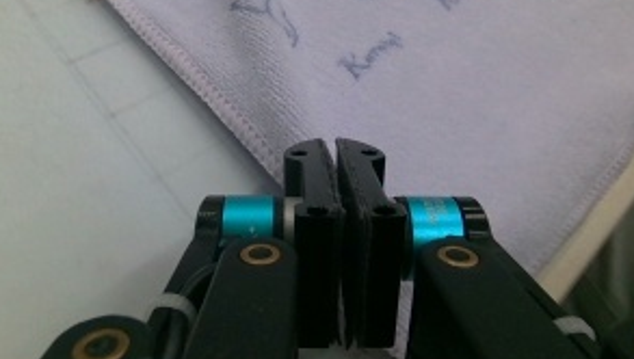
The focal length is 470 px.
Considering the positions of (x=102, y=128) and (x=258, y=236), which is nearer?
(x=258, y=236)

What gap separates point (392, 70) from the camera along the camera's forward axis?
0.160 metres

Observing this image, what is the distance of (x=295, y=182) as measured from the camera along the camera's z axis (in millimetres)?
95

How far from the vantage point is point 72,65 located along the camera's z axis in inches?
5.17

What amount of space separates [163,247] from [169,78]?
53 millimetres

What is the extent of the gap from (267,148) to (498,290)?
6.5cm

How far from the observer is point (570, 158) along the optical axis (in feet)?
0.514

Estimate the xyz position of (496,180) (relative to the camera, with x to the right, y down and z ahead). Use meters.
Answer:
(0.054, 0.000, 0.146)

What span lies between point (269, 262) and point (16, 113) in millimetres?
94

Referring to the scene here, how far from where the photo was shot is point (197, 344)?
5.4 cm

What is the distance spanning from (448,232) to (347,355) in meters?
0.042

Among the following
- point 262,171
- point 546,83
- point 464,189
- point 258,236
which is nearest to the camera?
point 258,236

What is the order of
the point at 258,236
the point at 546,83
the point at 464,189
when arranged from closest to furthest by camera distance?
1. the point at 258,236
2. the point at 464,189
3. the point at 546,83

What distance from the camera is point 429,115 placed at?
153 mm

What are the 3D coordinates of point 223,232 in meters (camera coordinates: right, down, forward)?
(-0.016, 0.009, 0.081)

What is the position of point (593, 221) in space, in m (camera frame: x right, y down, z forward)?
(0.083, 0.012, 0.147)

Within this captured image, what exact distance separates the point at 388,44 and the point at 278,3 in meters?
0.041

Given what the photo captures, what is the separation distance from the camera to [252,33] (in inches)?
5.64

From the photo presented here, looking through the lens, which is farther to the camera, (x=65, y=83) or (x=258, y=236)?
(x=65, y=83)

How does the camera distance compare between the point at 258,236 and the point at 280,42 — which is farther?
the point at 280,42

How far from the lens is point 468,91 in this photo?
0.534 feet

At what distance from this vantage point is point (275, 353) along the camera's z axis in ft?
0.176
